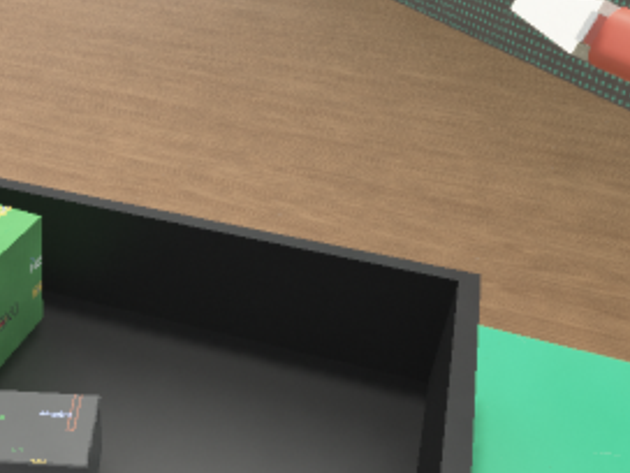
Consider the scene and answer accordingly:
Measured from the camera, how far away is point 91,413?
342 mm

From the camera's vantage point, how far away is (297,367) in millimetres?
457

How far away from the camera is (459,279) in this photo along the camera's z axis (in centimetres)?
42.9

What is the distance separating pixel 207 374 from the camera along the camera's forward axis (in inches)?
17.26

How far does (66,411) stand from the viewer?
1.117 feet

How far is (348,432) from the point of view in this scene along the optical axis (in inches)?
16.32
